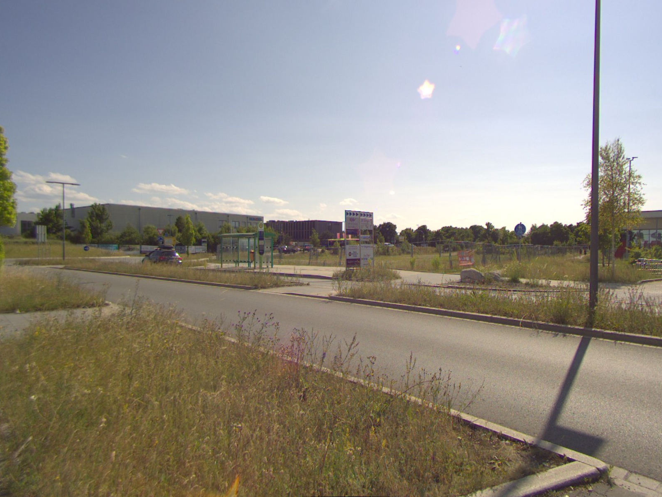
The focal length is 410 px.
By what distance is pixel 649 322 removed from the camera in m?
6.65

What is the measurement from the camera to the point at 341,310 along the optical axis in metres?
9.57

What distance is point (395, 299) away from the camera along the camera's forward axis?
33.0ft

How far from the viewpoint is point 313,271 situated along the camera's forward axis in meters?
22.3

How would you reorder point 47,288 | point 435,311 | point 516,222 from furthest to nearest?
point 516,222 → point 47,288 → point 435,311

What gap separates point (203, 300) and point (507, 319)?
8.18 metres

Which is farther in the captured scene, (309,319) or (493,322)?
(309,319)

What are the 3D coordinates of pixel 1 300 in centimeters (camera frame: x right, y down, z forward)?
(-830, 125, 1070)

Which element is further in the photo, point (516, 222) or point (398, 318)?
point (516, 222)

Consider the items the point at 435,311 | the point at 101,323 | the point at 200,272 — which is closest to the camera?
the point at 101,323

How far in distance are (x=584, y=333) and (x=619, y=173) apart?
1717 cm

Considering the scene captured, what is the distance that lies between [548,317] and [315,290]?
6.89 meters

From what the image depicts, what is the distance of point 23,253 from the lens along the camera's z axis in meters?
44.8

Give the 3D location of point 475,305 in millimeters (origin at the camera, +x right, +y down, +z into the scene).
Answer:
(3227, 1233, 8938)

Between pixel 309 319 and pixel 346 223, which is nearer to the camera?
pixel 309 319

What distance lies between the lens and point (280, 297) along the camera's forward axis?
38.8ft

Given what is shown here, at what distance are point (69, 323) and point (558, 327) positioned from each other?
8.39 m

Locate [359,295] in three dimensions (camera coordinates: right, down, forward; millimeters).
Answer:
(791, 1230, 11078)

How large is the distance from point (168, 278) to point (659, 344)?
18.3m

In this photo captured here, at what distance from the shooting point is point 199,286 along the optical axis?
15132mm

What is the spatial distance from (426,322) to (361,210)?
14.8 m

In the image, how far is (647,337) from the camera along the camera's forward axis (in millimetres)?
6127

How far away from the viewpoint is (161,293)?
13391 millimetres
